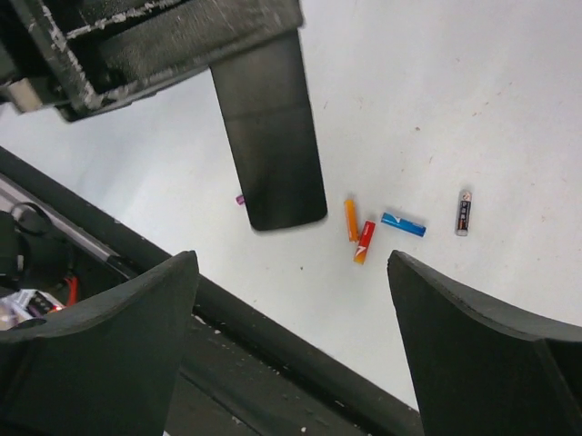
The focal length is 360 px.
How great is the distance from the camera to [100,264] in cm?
43.0

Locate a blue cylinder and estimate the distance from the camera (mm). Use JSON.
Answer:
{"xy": [403, 224], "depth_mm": 345}

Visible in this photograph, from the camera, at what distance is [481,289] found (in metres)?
0.324

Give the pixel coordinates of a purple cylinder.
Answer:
(240, 198)

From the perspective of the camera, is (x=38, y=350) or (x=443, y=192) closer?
(x=38, y=350)

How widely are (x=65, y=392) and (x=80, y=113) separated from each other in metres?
0.102

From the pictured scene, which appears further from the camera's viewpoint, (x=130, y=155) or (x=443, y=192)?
(x=130, y=155)

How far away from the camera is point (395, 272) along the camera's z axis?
144mm

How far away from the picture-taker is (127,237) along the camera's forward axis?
446 mm

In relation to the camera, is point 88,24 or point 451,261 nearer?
point 88,24

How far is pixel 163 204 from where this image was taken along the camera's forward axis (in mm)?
436

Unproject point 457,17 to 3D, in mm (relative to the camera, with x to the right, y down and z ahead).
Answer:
(176, -220, 381)

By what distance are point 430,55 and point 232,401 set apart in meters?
0.421

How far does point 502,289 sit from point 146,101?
0.473 meters

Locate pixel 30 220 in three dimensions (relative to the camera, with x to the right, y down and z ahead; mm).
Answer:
(-343, 0, 456)

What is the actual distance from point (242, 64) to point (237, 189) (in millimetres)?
274

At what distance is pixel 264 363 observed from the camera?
363 mm

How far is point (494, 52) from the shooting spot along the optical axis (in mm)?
363

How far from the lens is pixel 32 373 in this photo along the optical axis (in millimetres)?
58
